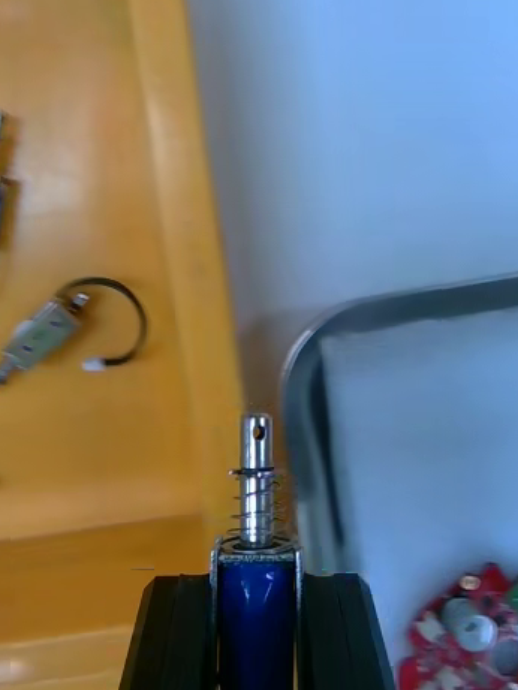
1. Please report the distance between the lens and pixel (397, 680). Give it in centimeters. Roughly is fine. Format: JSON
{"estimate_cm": 26}
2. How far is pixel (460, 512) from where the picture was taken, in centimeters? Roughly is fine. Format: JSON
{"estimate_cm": 26}
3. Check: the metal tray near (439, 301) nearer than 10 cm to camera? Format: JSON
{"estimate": false}
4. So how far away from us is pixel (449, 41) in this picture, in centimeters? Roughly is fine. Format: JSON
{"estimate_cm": 23}
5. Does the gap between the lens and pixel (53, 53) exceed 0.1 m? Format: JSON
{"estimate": true}
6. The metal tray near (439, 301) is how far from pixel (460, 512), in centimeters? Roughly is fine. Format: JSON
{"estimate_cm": 10}
